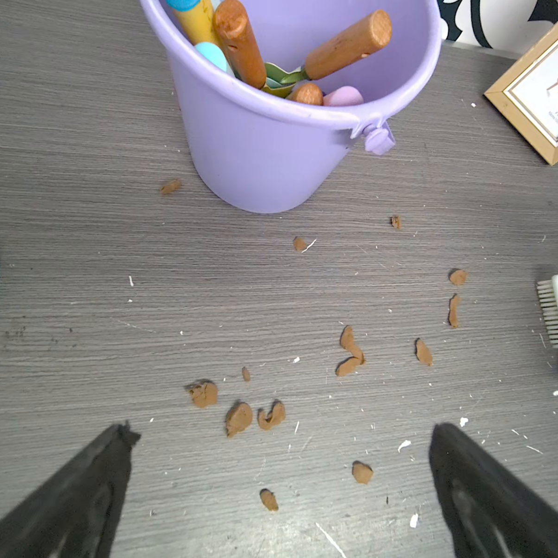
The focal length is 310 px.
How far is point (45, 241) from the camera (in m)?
0.291
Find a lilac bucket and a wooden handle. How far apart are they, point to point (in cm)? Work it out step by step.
Lilac bucket: pixel (268, 146), depth ≈ 20.8 cm
Wooden handle: pixel (364, 37), depth ≈ 21.6 cm
Gap in the image plane ≈ 9.9 cm
Depth gap = 21.6 - 20.8 = 0.8 cm
Total distance = √(gap in the image plane² + depth gap²) = √(9.9² + 0.8²) = 9.9 cm
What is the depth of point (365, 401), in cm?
31.3
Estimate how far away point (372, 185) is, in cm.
38.7
